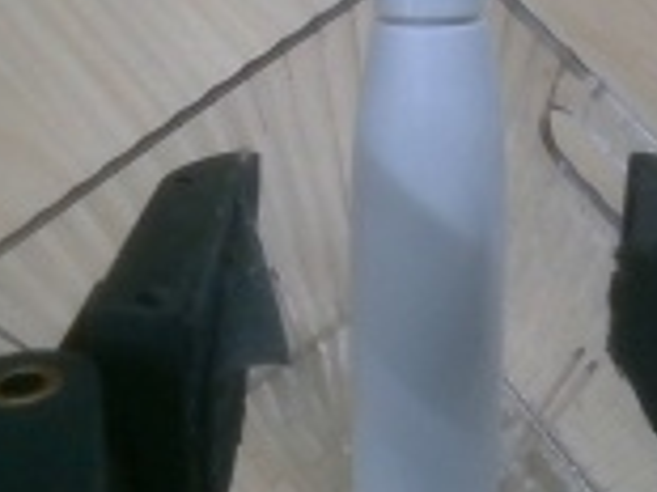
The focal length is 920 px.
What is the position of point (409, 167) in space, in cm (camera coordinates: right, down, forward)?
(0.9, -0.9, 10.5)

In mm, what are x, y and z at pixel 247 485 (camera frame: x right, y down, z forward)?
(-18, 55, 220)

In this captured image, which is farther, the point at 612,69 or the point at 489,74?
the point at 612,69

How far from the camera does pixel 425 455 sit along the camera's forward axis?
124 mm

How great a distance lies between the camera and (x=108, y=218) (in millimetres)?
136

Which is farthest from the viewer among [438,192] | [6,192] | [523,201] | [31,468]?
[6,192]

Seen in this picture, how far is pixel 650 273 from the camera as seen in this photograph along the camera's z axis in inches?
3.55

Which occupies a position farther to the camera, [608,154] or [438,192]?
[608,154]

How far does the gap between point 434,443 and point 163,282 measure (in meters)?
0.058

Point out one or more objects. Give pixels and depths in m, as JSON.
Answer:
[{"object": "wand", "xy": [425, 269], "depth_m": 0.111}, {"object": "tray", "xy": [14, 269], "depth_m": 0.131}]

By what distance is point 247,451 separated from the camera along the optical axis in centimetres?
22.2

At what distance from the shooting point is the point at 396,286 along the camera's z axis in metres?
0.114

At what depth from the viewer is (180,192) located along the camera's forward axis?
0.311 feet

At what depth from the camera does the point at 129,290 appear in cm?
7.7

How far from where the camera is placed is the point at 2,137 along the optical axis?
0.259 meters

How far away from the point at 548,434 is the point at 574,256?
0.077 m

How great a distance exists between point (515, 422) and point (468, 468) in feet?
0.318
